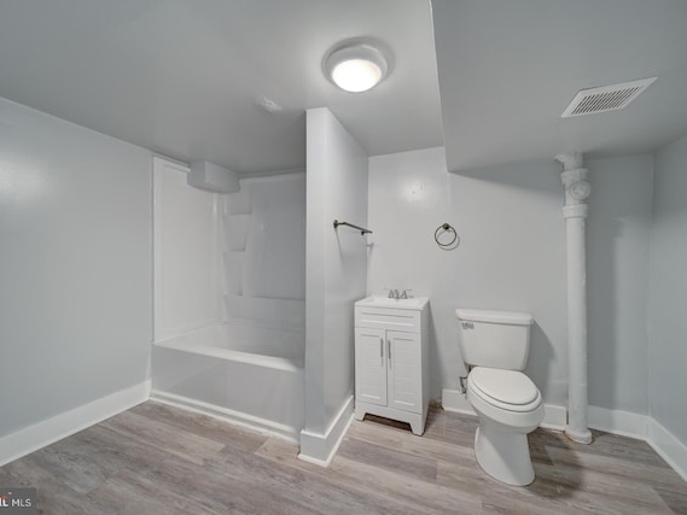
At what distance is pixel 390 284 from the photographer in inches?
94.8

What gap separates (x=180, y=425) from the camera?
1945 millimetres

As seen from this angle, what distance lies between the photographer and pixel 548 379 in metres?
2.03

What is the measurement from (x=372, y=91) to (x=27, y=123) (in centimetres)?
217

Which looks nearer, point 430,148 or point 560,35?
point 560,35

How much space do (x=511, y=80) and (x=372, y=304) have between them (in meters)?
1.47

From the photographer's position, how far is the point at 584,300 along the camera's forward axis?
1857 mm

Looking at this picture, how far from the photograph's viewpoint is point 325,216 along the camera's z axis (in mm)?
1658

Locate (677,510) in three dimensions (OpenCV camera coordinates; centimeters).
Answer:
(158, 120, 131)

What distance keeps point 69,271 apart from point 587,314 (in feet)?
12.0

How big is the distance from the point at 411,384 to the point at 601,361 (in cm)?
136

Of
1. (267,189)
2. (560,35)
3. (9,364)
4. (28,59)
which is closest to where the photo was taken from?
(560,35)

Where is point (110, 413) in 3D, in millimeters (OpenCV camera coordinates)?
(-1782, 1190, 2038)

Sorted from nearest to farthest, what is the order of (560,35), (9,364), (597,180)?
(560,35)
(9,364)
(597,180)

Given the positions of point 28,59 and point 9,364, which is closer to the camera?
point 28,59

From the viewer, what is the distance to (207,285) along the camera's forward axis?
2989 millimetres

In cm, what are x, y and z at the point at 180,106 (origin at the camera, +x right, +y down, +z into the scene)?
(-102, -95, 168)

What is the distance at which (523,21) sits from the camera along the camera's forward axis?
82 cm

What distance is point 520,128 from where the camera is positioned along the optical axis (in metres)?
1.53

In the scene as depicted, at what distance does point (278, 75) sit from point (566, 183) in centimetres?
199

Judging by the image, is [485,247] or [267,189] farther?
[267,189]

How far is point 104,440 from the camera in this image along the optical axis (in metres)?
1.76

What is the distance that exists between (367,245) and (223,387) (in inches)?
63.9
